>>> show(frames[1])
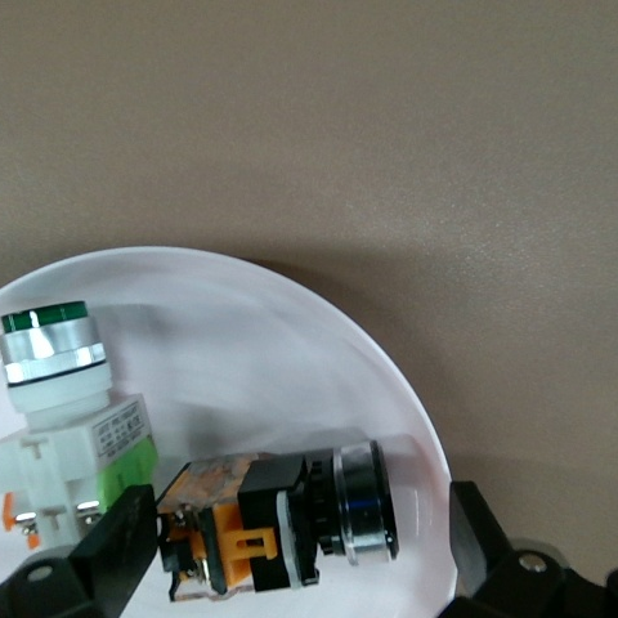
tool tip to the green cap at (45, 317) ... 10 cm.
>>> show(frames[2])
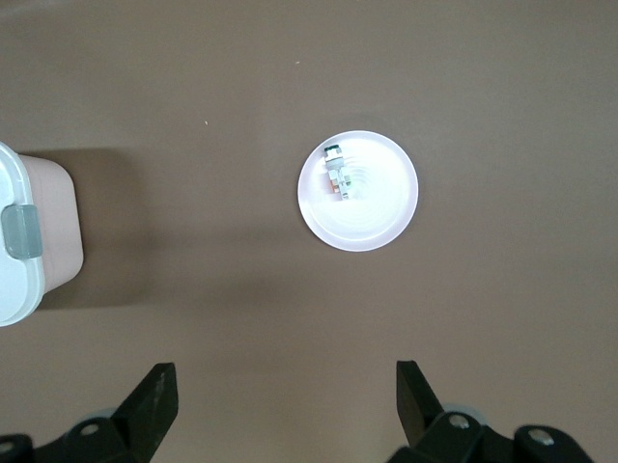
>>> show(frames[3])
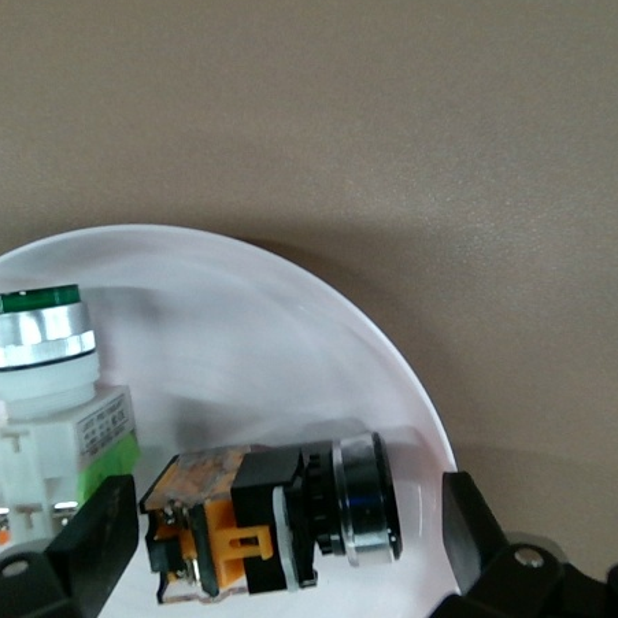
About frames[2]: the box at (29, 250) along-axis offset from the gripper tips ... 29 cm.
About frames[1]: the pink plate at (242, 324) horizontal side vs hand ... Left.
